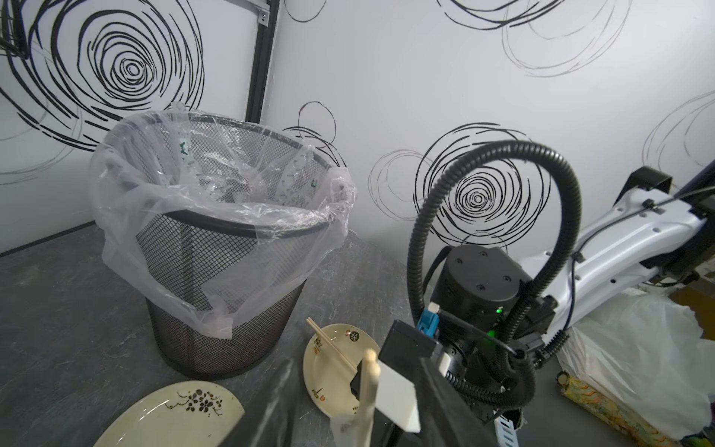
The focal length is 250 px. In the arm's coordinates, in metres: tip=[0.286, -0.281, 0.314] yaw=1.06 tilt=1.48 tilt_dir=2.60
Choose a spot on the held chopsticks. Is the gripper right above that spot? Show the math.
Held chopsticks: at (367, 383)
Going straight down, the gripper lands at: (355, 367)
Offset right in the picture ≈ 0.004 m
Offset up in the picture ≈ -0.006 m
Picture right, in the arm's axes = (cos(yaw), sin(yaw)) = (cos(1.06), sin(1.06)) = (0.489, 0.872)
Picture up, in the arm's axes = (-sin(yaw), cos(yaw)) = (-0.872, 0.489)
Move = offset right * picture right + offset up * picture up = 0.004 * (0.489, 0.872) + (-0.006) * (-0.872, 0.489) = (0.007, 0.001) m
Goal = tip + move = (0.286, -0.281) + (0.007, 0.001) = (0.293, -0.280) m
Distance to move = sqrt(0.007^2 + 0.001^2) = 0.007 m
Lined up (within 0.02 m)? 0.007 < 0.02, so yes
